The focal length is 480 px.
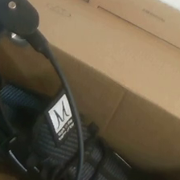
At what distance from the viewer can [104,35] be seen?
0.56 meters

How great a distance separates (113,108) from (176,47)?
186 mm

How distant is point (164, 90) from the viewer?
0.49 m

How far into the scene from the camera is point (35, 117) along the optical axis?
18.07 inches

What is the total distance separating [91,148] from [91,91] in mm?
56

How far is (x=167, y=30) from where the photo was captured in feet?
2.09

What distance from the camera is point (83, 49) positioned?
490 mm

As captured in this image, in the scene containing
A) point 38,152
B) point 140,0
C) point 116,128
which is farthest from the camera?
point 140,0

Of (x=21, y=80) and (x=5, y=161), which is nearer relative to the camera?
(x=5, y=161)

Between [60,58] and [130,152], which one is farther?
[130,152]

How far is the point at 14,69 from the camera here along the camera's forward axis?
524 mm

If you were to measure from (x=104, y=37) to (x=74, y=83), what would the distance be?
3.32 inches

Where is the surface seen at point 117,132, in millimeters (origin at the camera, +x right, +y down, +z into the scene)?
(29, 44, 511)

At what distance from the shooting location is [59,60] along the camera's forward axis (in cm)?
47.8

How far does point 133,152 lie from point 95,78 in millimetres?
101

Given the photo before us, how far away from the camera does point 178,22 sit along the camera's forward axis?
63.1cm

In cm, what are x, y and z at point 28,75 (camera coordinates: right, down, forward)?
(-6.6, -1.6, 51.9)

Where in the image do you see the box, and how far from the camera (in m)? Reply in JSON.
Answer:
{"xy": [158, 86], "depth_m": 0.493}
